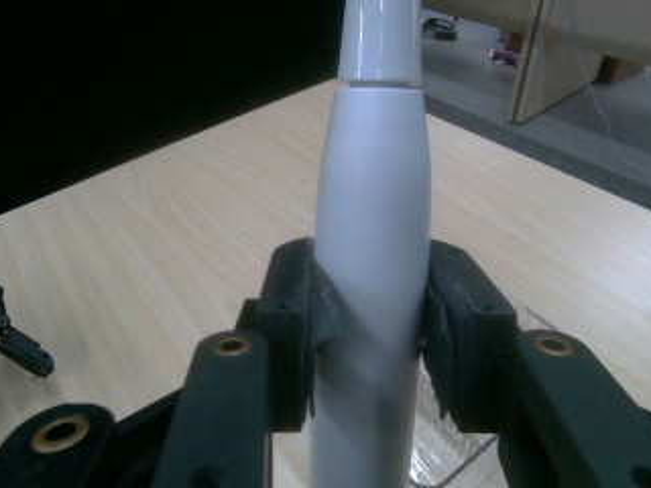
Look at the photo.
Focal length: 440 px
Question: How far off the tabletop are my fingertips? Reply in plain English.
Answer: The fingertips are 20.1 cm off the tabletop.

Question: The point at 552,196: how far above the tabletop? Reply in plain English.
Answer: The point at 552,196 is 0.0 cm above the tabletop.

